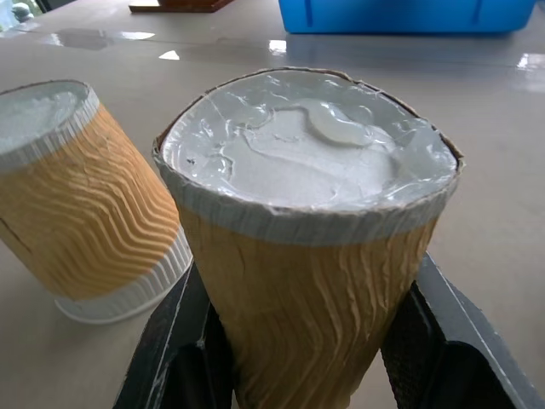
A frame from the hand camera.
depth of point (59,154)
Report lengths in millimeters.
About 108 millimeters
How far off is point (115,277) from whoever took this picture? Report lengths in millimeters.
About 138 millimeters
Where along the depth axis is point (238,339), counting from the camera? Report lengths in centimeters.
About 6.2 centimeters
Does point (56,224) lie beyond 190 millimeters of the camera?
No
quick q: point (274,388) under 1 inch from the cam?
No
